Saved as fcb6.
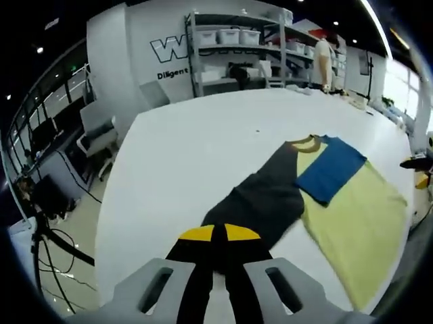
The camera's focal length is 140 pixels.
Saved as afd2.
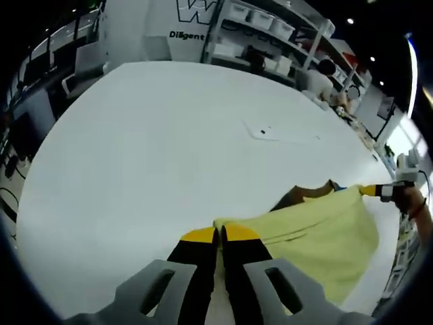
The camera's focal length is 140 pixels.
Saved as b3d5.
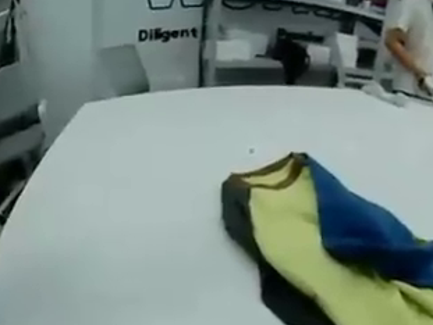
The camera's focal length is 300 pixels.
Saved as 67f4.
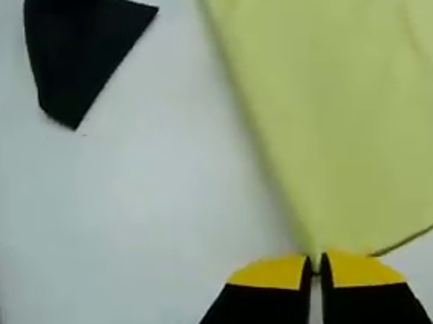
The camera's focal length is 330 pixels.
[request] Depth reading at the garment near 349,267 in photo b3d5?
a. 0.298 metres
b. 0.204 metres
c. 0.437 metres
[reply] a.
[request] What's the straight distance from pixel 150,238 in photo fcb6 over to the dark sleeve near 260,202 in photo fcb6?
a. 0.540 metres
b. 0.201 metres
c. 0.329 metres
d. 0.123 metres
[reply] b.
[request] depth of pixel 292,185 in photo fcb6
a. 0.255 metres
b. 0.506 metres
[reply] a.
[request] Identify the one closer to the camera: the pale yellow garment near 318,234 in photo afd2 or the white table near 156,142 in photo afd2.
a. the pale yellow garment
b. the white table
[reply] a.
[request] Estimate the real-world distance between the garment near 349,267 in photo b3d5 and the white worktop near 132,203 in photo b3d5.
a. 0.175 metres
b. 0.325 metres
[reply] b.
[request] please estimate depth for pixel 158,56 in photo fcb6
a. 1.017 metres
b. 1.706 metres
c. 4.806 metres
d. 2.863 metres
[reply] b.
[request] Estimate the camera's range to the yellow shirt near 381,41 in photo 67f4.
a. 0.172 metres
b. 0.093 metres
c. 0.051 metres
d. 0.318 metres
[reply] a.
